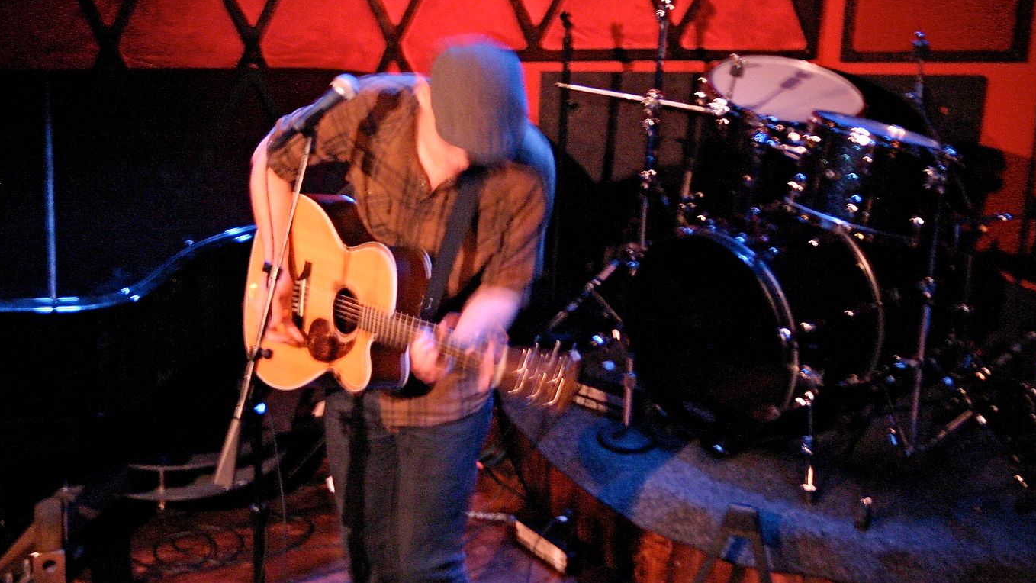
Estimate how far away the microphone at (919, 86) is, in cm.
428.5
